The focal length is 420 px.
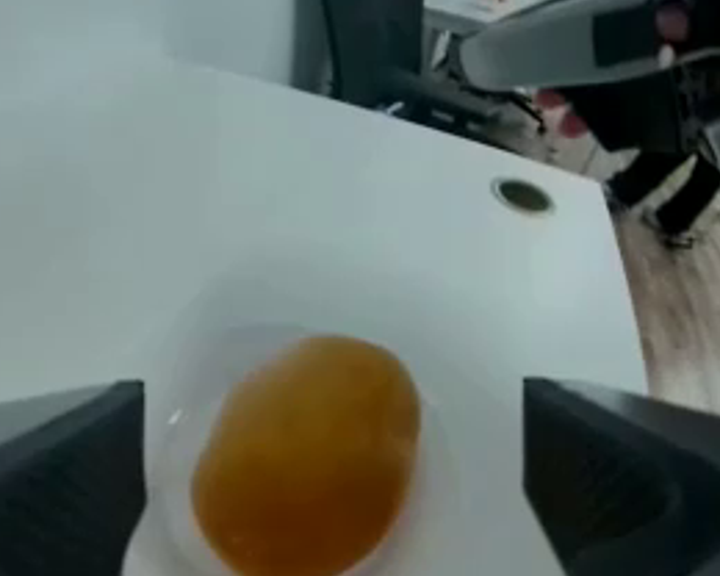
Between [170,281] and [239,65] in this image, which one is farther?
[239,65]

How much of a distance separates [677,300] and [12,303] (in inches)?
79.86

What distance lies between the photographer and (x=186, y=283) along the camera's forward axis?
247mm

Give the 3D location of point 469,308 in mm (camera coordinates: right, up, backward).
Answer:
(71, -15, -271)

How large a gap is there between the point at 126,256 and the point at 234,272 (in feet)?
0.24

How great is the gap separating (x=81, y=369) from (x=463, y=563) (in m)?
0.20

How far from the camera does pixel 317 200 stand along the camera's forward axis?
0.32m

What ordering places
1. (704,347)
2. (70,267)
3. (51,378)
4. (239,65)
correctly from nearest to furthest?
(51,378) → (70,267) → (239,65) → (704,347)

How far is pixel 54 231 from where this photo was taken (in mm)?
248

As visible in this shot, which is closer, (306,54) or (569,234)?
(569,234)

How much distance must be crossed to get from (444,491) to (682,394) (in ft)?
4.87

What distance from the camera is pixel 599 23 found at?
117 mm

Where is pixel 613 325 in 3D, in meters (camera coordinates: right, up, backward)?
(0.177, -0.033, -0.276)

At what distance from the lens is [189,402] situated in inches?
7.90

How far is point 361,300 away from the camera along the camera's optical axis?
263 millimetres

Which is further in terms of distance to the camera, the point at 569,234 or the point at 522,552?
the point at 569,234

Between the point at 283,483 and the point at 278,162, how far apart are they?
291mm

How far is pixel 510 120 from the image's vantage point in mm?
2548

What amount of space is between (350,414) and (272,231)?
18.4cm

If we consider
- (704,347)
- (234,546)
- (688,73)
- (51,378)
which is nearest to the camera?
(234,546)

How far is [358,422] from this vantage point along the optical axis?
136mm

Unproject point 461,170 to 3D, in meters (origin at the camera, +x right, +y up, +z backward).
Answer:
(0.100, 0.113, -0.390)

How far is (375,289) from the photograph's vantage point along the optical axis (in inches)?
10.68
